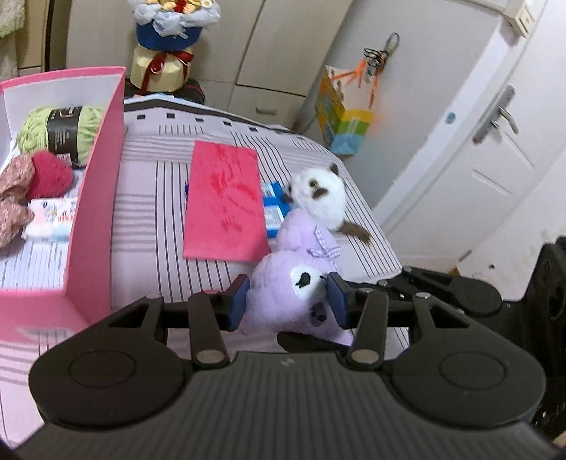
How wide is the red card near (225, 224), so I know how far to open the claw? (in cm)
~8.8 centimetres
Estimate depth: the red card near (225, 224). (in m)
~0.270 metres
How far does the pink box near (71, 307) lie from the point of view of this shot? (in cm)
~9.4 centimetres
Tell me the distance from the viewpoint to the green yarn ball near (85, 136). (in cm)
~22.2 centimetres
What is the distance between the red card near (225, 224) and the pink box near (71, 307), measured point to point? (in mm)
~185 millimetres
